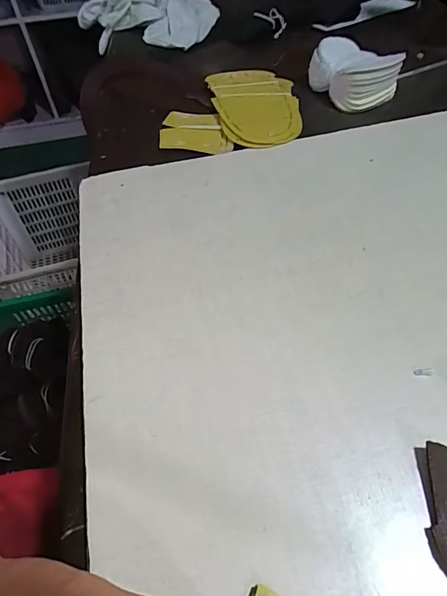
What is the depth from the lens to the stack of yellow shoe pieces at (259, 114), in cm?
48.3
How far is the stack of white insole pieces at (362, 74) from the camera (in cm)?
50.2
